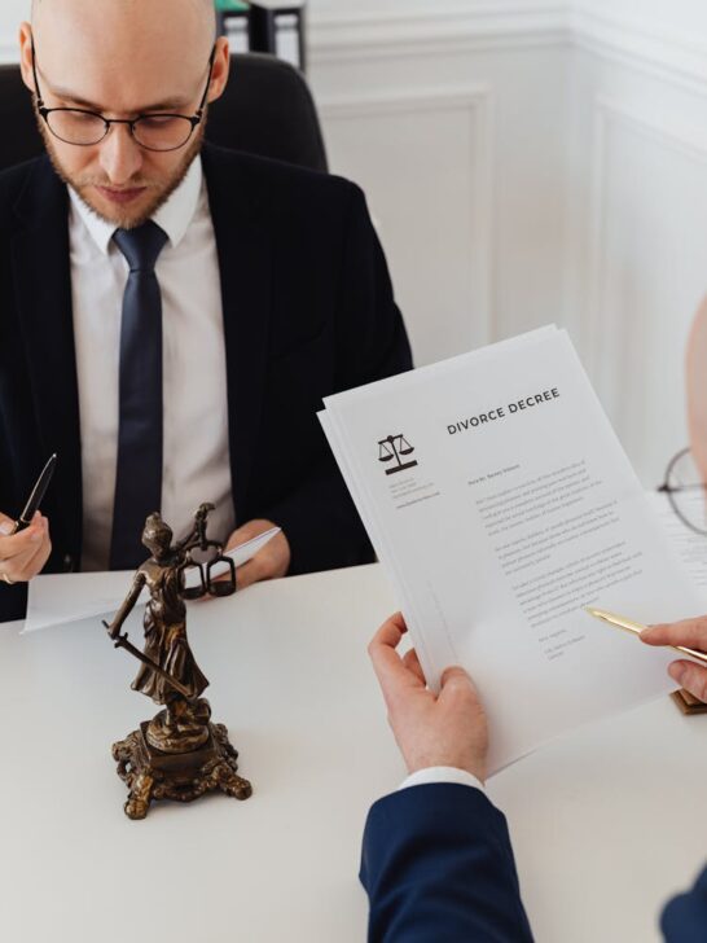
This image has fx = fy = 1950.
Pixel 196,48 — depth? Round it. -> It's roughly 187 centimetres from the lens.
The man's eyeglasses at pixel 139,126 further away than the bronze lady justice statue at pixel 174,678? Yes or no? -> Yes
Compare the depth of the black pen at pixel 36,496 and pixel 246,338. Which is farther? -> Pixel 246,338 is further.
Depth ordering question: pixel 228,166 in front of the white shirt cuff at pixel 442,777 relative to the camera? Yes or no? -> No
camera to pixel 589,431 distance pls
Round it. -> The camera is 156 centimetres from pixel 589,431.
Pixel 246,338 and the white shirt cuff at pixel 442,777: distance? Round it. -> About 69 centimetres.
